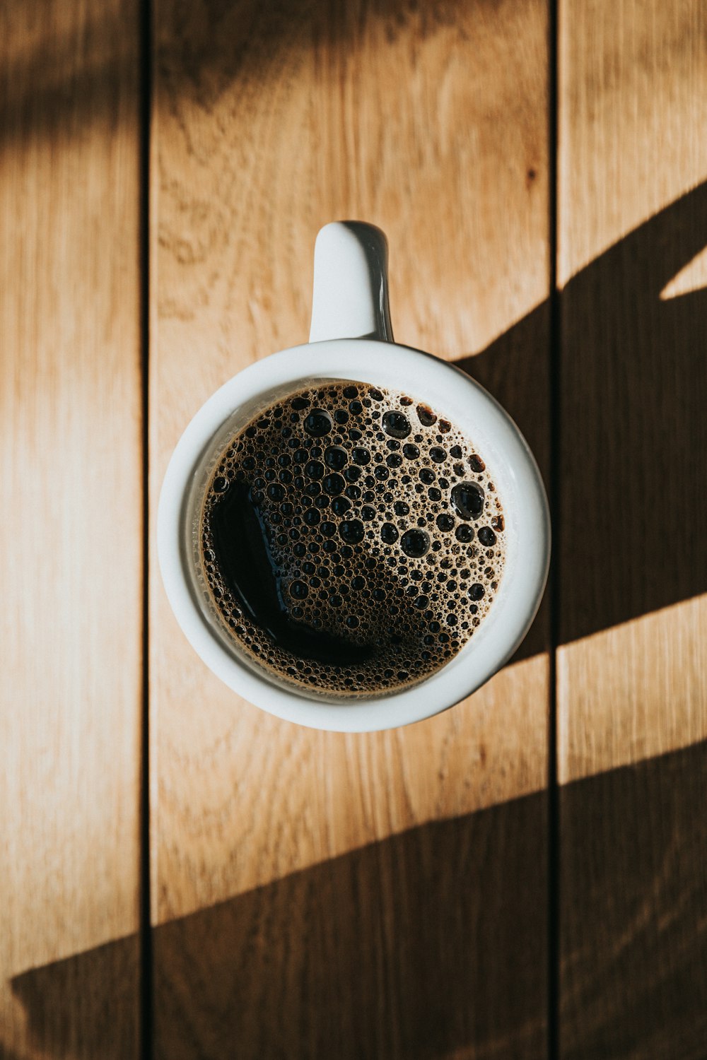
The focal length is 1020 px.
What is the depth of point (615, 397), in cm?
29.9
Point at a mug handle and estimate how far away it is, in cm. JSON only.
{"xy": [350, 283], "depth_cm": 23.9}
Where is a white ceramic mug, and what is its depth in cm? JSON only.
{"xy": [377, 366], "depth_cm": 23.5}
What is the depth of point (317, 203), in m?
0.30
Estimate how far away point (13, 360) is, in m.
0.31
